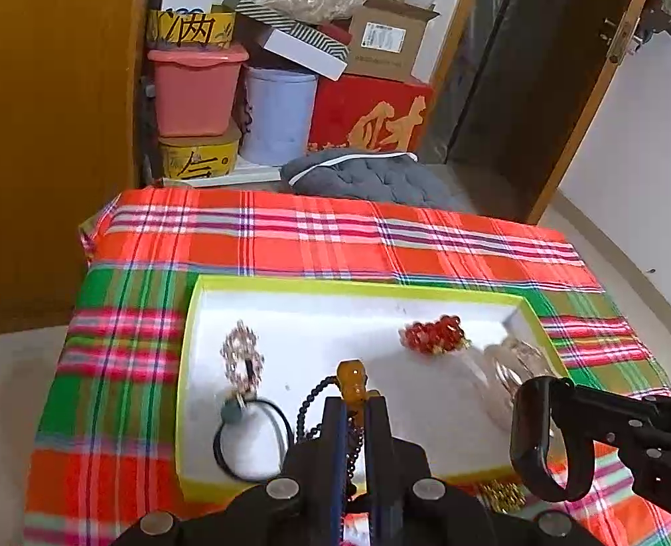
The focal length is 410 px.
Question: closer to camera: the surface at [531, 34] or the surface at [126, 482]?
Answer: The surface at [126, 482].

Question: Find the distance between the surface at [300, 226] and the camera.
Answer: ~40 centimetres.

Question: Need depth of the surface at [502, 238] from the camera.
Answer: ~48 centimetres.

Question: Depth to the surface at [498, 170], please.
Answer: ~210 centimetres.

